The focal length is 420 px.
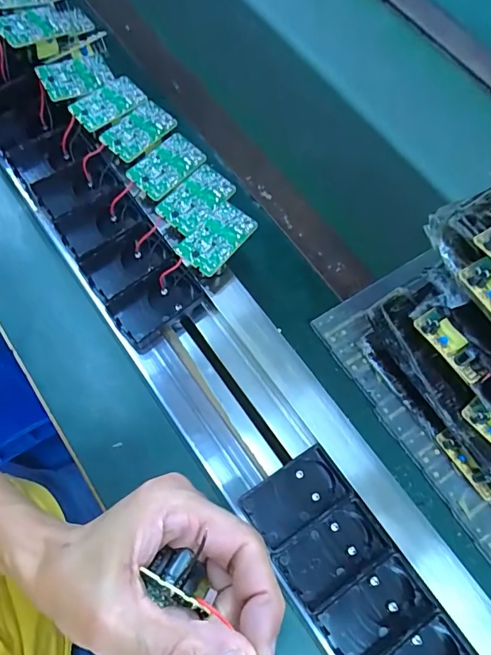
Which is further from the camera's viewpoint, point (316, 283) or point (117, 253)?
point (316, 283)

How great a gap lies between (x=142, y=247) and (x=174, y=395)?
0.133 meters

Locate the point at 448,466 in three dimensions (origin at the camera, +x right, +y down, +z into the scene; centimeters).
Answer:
(17.5, 12.3, 36.9)

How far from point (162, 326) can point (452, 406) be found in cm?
24.6

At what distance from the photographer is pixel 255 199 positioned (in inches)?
18.99

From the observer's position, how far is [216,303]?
0.368 metres

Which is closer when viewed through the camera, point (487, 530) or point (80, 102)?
point (487, 530)

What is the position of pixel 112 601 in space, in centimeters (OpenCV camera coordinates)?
(-5.7, 11.8, 16.6)

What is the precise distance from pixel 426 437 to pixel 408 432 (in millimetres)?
15

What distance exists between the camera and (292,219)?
1.562 feet

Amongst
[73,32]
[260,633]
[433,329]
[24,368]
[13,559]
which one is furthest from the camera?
[73,32]

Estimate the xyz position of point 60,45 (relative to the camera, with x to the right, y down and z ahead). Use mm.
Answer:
(-173, -256, 412)

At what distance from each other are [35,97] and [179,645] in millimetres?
463

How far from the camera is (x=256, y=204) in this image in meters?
0.481

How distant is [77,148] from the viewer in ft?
1.356

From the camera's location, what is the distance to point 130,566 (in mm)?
175

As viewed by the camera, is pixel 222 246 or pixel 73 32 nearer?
pixel 222 246

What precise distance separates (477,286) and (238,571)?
23.9cm

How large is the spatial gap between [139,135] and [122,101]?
1.58 inches

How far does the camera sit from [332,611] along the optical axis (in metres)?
0.265

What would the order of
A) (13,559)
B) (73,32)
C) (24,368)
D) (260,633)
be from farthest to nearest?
(73,32) > (24,368) > (13,559) > (260,633)

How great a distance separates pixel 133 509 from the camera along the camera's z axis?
19.5cm

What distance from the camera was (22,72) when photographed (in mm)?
403
